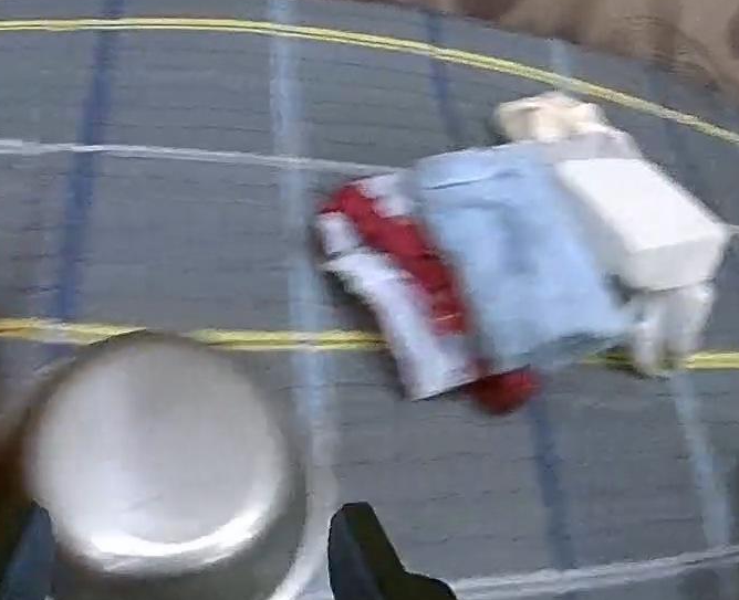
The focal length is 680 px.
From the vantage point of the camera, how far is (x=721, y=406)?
34.2 cm

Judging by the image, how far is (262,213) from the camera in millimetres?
320

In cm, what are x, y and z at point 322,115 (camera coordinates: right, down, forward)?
(-2.3, -10.4, 37.3)

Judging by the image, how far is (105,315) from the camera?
0.264 m

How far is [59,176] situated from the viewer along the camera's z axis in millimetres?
297

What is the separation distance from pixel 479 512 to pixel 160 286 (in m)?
0.163

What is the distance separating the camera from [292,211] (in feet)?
1.069

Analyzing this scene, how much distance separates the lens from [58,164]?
0.990ft

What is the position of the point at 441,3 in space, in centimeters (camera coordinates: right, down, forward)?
(6.1, -21.0, 45.5)

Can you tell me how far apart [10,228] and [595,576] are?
30.0cm

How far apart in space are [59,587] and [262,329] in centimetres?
13.6

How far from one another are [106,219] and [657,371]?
284mm

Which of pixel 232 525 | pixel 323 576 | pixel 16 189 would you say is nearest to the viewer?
pixel 232 525

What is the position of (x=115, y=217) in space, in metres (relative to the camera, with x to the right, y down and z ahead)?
(-0.115, -0.039, 0.294)

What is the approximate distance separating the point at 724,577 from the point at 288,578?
8.52 inches

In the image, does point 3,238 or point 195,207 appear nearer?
point 3,238

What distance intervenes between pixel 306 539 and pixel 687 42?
1.689 feet

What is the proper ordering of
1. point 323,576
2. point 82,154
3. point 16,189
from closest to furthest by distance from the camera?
1. point 323,576
2. point 16,189
3. point 82,154

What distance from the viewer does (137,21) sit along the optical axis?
373 mm

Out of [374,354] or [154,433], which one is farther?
[374,354]

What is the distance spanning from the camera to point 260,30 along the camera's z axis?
394mm

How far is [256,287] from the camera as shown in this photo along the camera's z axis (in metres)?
0.294

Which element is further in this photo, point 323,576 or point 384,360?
point 384,360
